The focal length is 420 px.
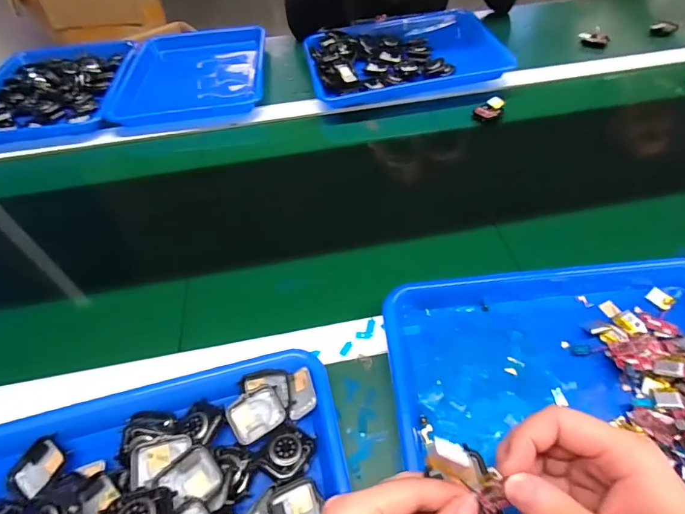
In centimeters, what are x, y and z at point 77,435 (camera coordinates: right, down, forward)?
(-23.2, 15.7, 38.2)

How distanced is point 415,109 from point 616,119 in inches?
35.77

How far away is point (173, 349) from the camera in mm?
865

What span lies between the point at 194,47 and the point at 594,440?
2.999ft

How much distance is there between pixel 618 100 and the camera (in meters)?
1.011

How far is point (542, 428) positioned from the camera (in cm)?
21.9

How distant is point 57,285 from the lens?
84.0 cm

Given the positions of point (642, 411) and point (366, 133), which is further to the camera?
point (366, 133)

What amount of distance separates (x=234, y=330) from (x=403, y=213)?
0.503 m

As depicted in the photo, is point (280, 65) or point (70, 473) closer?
point (70, 473)

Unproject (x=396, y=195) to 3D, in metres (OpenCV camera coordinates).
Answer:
(0.142, -0.158, 1.056)

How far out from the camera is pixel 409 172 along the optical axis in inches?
40.42

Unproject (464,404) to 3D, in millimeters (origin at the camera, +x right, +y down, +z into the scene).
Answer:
(106, 126, 353)

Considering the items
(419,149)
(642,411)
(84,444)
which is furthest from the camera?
(419,149)

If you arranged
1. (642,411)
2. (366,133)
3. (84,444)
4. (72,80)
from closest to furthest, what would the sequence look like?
1. (642,411)
2. (84,444)
3. (366,133)
4. (72,80)

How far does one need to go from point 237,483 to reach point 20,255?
27.04 inches

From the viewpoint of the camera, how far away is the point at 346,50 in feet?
2.338

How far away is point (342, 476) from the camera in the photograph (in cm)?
31.1

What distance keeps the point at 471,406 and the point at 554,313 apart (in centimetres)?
13.4

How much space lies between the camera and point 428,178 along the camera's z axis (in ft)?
3.345

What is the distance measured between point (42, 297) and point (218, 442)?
0.638 metres

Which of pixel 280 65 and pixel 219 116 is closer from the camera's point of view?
pixel 219 116

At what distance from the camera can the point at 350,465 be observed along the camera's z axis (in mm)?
339
